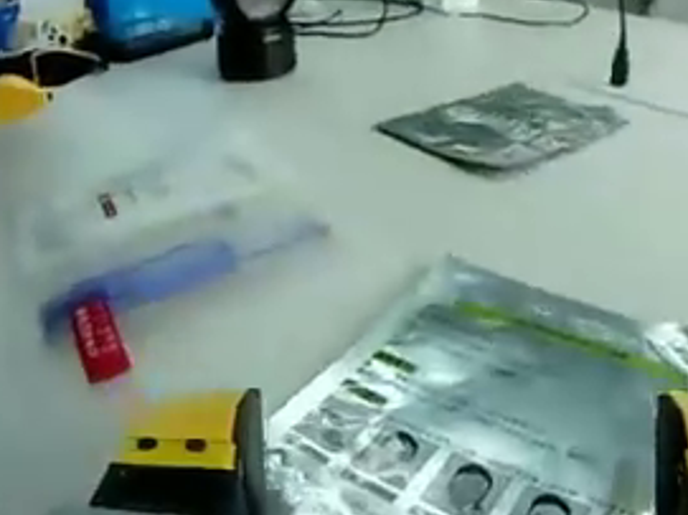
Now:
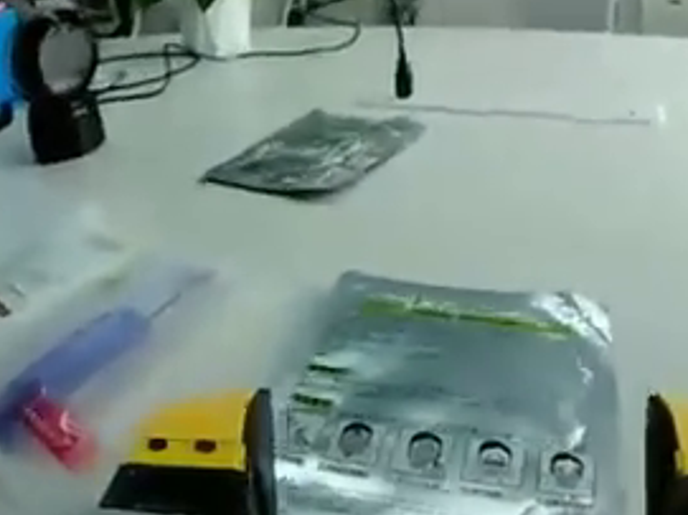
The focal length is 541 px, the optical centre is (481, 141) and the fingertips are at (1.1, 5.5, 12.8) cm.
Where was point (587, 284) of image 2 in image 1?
out of view
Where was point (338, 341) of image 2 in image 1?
[422, 333]
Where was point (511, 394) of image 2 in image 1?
[592, 442]
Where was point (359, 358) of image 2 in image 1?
[436, 358]
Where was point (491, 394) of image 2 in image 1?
[568, 436]
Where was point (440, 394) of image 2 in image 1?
[510, 423]
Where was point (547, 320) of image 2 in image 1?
[661, 360]
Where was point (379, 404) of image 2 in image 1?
[437, 417]
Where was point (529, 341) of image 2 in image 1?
[634, 381]
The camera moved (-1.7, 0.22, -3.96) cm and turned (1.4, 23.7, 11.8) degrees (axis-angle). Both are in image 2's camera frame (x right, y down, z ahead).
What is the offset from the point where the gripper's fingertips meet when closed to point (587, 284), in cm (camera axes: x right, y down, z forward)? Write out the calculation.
Same point in image 1: out of view, so can't triangulate
Depth by eye ≈ 24.2 cm
Right of the camera ≈ 4.9 cm
Down from the camera ≈ 6.7 cm
Offset = (right, down, depth) − fingertips = (4.9, 6.7, 24.2) − (1.1, 5.5, 12.8) = (3.8, 1.2, 11.4) cm
Between the fingers? no
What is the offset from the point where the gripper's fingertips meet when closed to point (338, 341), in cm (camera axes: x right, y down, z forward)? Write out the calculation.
Same point in image 1: (422, 333)
Lens distortion: too large to triangulate
Depth by eye ≈ 19.3 cm
Right of the camera ≈ -5.5 cm
Down from the camera ≈ 7.7 cm
Offset = (right, down, depth) − fingertips = (-5.5, 7.7, 19.3) − (1.1, 5.5, 12.8) = (-6.6, 2.2, 6.5) cm
Between the fingers? no
